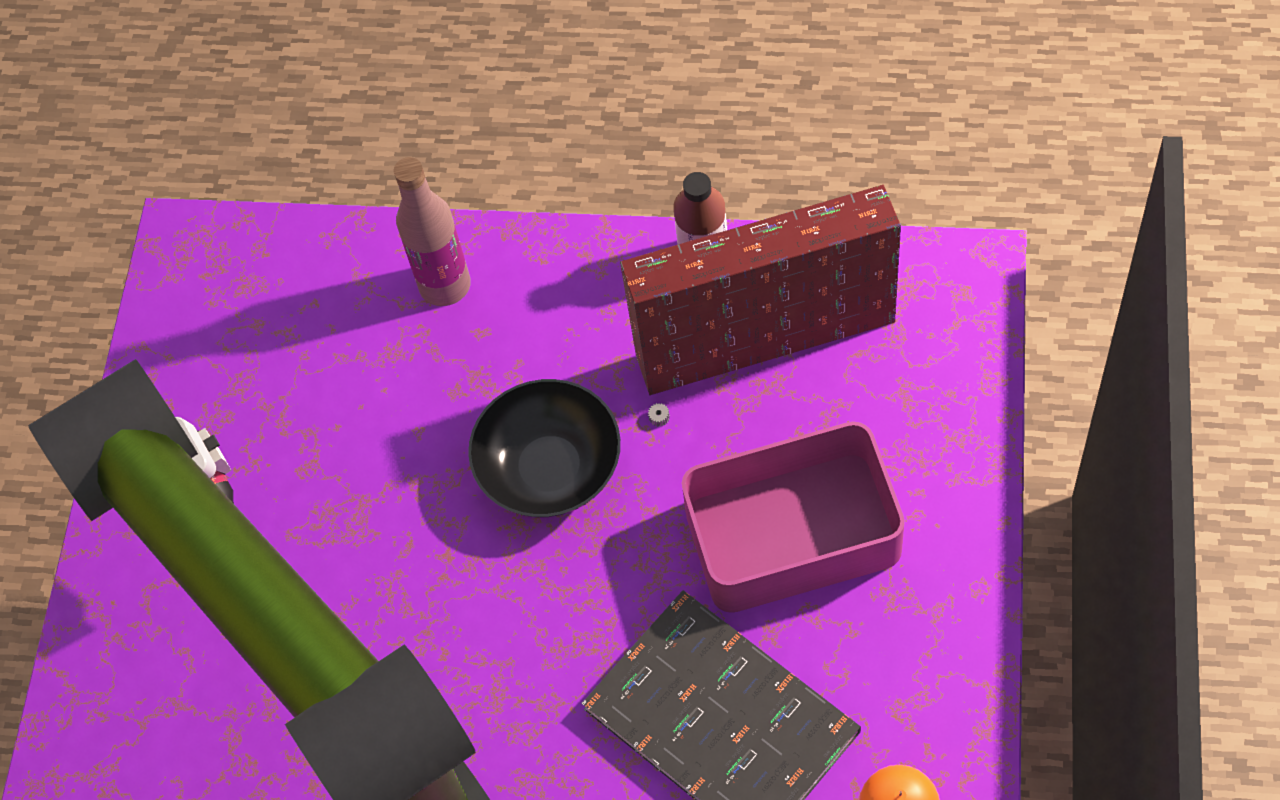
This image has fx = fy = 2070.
Need depth of the bin at (793, 516) from the camera.
a. 15.3 feet
b. 7.1 feet
c. 3.3 feet
b
Depth of the gear at (658, 415) from the viewer?
a. 4.1 feet
b. 7.3 feet
c. 2.3 feet
d. 1.3 feet
b
Which is farther away in this picture, the bowl at (544, 448) or the spot at pixel (1048, 122)?
a. the spot at pixel (1048, 122)
b. the bowl at (544, 448)
a
I'd like the distance from the camera to the spot at pixel (656, 204).
a. 2.7 feet
b. 21.0 feet
c. 5.3 feet
d. 10.6 feet
d
So how far away from us is the bottle at (429, 238) in this picture?
a. 7.2 feet
b. 11.6 feet
c. 18.7 feet
a
Farther one, the spot at pixel (162, 442) or the spot at pixel (764, 257)?
a. the spot at pixel (162, 442)
b. the spot at pixel (764, 257)
b
